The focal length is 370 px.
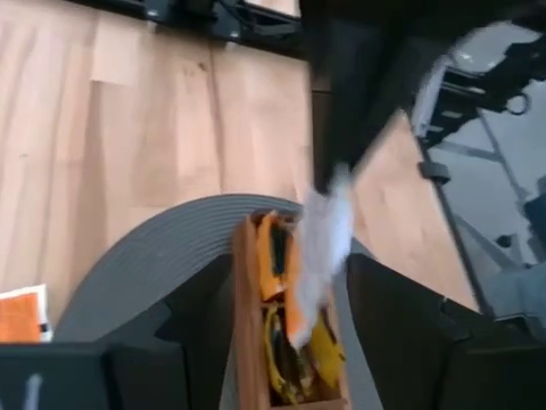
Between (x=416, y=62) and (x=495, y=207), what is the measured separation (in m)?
2.29

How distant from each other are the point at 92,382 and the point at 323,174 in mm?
103

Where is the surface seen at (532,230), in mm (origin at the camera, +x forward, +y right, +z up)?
(1504, 1044, -103)

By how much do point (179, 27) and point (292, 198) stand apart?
269mm

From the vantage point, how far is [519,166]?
2386mm

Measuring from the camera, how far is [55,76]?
37.7 cm

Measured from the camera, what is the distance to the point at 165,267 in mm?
332

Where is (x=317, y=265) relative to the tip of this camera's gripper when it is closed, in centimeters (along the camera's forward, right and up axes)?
(1.6, 0.9, -0.1)

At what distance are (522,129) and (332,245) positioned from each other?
314.1 centimetres

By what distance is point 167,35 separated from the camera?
1.559ft

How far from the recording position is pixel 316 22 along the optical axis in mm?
124

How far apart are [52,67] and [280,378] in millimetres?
380

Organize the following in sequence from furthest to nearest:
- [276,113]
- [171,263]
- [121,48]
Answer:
[276,113] → [121,48] → [171,263]

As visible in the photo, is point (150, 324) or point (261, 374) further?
point (261, 374)

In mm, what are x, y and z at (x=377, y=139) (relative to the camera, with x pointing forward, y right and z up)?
(123, 34, 22)

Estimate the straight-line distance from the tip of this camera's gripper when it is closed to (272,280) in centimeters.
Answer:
18.2

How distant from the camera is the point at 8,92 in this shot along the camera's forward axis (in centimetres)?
34.8

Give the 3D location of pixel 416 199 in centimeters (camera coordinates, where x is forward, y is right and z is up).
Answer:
(52.9, 20.4, 0.7)

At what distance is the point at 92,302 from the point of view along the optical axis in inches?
11.50

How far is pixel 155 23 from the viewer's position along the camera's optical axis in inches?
18.72

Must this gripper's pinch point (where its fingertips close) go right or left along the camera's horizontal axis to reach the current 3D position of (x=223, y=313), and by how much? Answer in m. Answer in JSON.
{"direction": "left", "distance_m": 0.018}

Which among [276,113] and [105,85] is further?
[276,113]

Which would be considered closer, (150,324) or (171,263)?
(150,324)

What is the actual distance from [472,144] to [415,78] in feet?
8.20

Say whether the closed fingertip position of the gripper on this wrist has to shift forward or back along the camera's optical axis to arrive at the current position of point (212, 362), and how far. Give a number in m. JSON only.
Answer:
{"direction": "back", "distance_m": 0.033}

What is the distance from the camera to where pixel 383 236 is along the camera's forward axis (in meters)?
0.47

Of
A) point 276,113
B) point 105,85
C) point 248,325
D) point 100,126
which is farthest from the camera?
point 276,113
